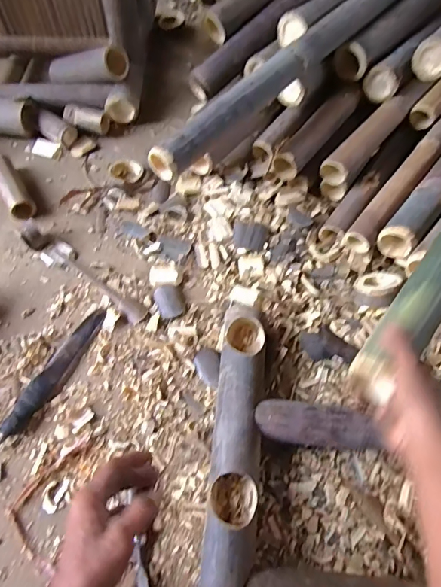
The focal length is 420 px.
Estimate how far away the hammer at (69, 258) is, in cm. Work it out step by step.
Edges: (21, 230), (147, 316)
Real size parallel to the image plane ≈ 28.8 cm
Size in pixels = √((147 - 21)² + (316 - 230)²) = 153 px
Distance = focal length × real size / size in pixels = 420 × 28.8 / 153 = 79.1 cm
